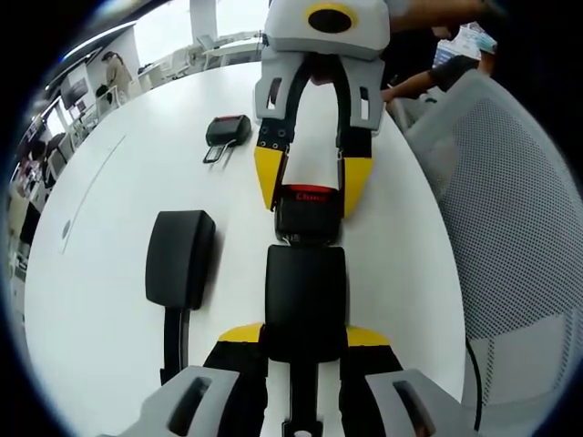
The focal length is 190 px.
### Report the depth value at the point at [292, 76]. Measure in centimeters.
11 centimeters

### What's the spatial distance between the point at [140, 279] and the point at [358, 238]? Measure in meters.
0.21 meters

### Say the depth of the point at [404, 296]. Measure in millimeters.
143 millimeters

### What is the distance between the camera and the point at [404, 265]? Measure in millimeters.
155 millimeters

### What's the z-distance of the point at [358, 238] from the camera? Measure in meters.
0.17 meters

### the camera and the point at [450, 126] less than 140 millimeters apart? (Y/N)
N

